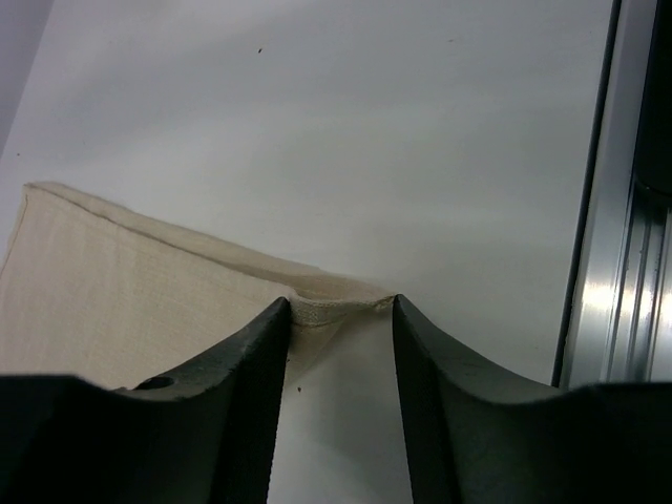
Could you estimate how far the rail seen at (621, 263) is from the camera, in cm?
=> Roughly 11.6 centimetres.
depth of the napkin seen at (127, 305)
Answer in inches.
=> Its depth is about 10.6 inches.
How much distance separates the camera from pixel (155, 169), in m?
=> It's roughly 0.293 metres from the lens.
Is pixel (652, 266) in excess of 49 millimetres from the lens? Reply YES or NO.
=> YES
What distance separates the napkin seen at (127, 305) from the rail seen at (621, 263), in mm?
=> Around 270 millimetres.
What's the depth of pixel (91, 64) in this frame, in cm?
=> It's about 43.2 centimetres away.
